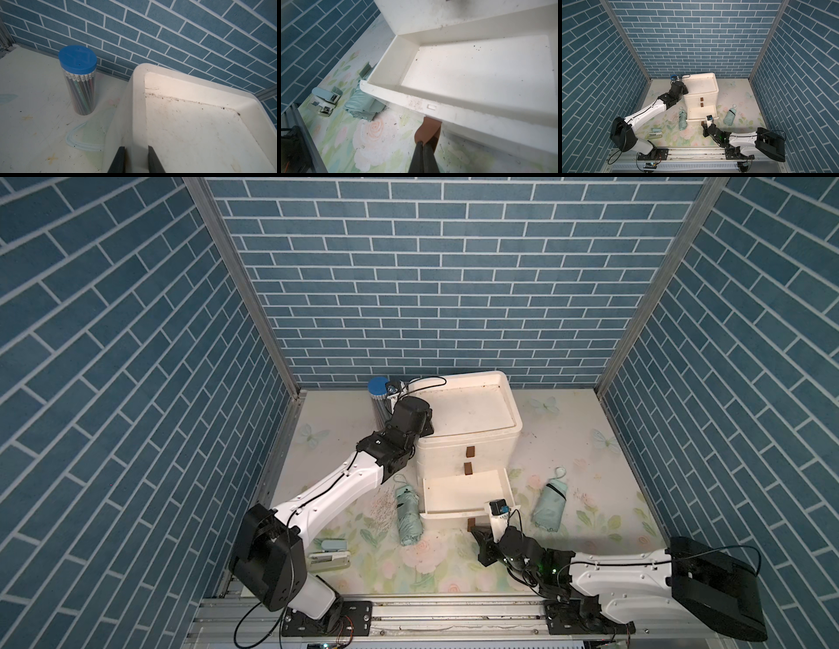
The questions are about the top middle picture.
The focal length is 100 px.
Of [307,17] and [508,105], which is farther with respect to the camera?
[307,17]

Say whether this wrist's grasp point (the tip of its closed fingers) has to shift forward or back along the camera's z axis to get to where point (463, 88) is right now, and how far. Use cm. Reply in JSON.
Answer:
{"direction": "forward", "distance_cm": 4.5}

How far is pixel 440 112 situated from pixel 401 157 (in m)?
0.117

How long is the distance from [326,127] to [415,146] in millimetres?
273

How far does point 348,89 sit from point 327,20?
0.413 meters

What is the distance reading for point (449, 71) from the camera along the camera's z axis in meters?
0.161

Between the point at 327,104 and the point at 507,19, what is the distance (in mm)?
418

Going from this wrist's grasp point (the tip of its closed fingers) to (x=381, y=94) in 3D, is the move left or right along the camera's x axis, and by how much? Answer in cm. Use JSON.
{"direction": "left", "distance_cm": 5.2}

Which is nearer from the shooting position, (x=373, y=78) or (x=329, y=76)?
(x=373, y=78)

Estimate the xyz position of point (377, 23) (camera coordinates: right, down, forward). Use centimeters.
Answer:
(-23.2, -33.3, 52.3)

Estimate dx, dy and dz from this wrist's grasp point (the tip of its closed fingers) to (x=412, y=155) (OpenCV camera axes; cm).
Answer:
(-1.4, 4.3, 5.4)

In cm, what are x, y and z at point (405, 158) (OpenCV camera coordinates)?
(-2.3, 10.0, 15.1)

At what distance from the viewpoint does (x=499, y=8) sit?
10.1 cm

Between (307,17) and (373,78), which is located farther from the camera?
(307,17)

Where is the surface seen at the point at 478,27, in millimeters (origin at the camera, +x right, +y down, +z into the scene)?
(77, -77, 128)

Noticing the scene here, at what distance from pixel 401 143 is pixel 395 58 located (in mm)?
143

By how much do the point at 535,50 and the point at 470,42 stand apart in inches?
3.05

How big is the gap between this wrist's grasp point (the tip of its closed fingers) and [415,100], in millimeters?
40

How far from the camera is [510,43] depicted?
133 mm

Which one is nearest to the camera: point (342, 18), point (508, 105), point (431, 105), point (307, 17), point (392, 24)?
point (431, 105)

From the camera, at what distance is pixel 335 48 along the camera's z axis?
1.691ft

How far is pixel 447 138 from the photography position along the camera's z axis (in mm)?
140

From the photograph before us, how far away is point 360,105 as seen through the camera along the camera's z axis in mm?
171

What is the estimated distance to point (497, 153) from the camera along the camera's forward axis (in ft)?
0.374

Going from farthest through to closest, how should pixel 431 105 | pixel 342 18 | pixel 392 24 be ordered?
1. pixel 342 18
2. pixel 392 24
3. pixel 431 105

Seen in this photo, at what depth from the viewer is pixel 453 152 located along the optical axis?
0.131 m

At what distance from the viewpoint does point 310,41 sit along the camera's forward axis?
442 mm
